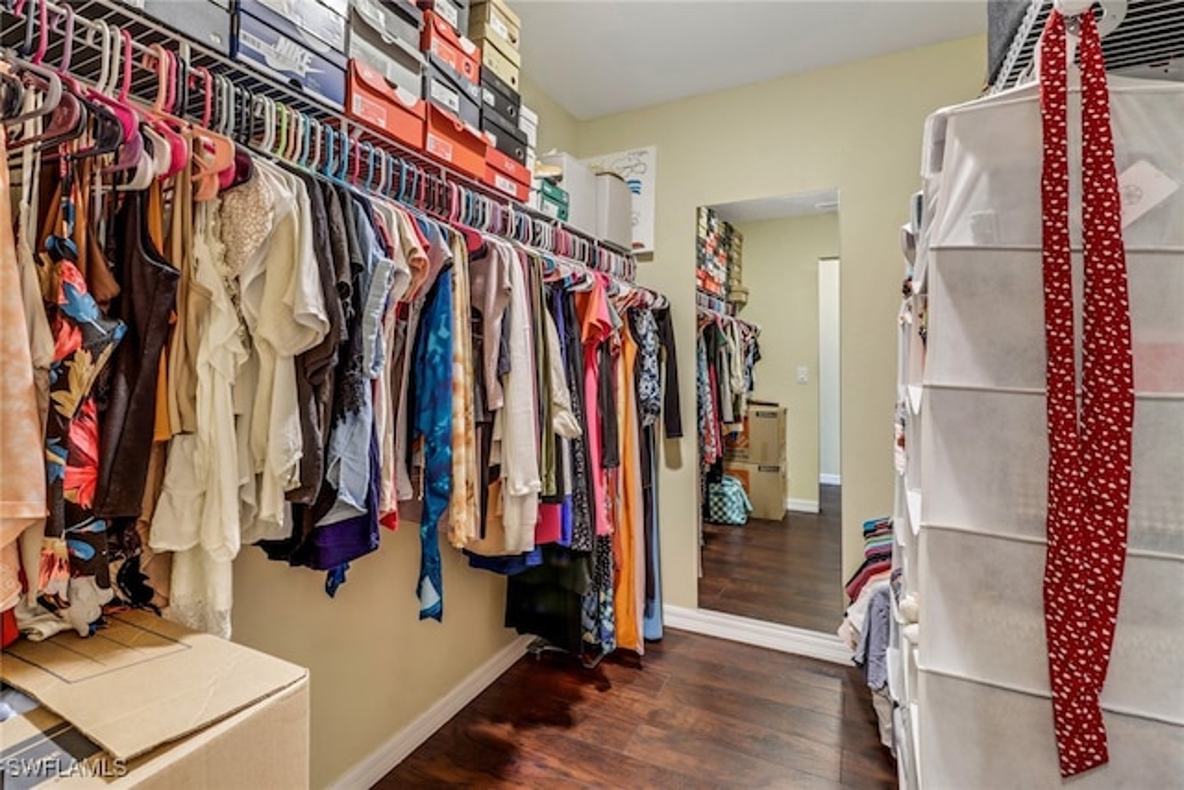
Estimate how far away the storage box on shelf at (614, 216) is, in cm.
249.2
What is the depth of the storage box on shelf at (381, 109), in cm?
133.6
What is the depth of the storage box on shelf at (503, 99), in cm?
179.4
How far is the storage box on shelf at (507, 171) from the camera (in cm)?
178.0
